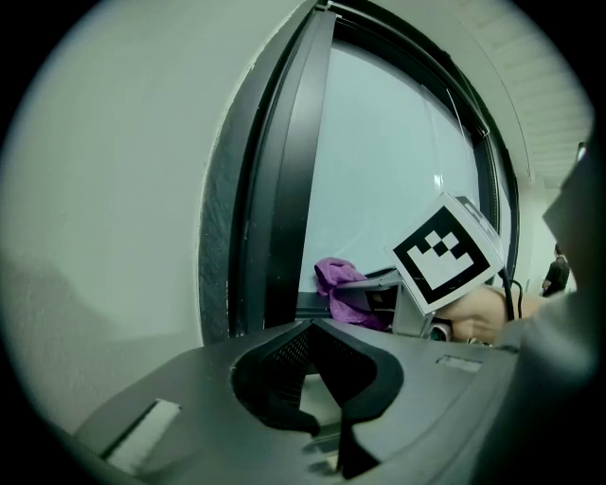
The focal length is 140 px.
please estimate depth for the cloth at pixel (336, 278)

0.201 meters

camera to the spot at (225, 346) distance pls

0.064 meters

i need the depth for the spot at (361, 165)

0.245 meters

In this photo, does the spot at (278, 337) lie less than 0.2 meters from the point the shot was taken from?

yes

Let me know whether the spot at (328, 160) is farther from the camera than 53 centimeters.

no

